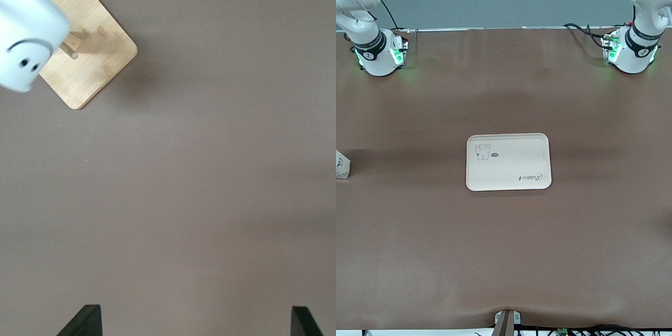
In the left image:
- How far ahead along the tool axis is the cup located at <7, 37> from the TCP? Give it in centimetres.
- The fingertips would come level with the cup located at <7, 37> after a forward move of 13.9 cm.
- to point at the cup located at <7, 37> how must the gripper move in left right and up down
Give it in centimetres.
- The alignment correction needed for the cup located at <7, 37> in the tool frame is 17.8 cm to the left and 19.9 cm up.
